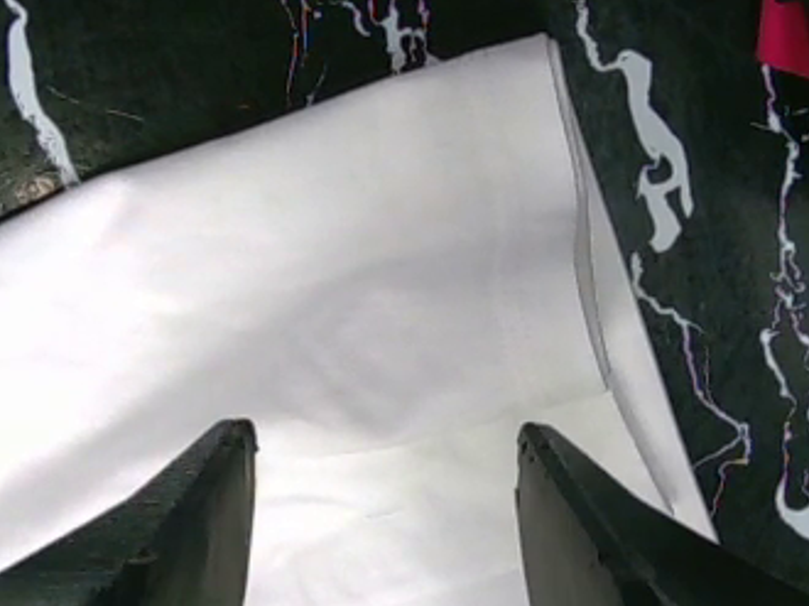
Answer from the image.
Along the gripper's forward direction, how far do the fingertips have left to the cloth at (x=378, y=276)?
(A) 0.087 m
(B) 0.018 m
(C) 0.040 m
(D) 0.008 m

(A)

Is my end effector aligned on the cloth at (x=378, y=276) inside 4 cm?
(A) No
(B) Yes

(A)

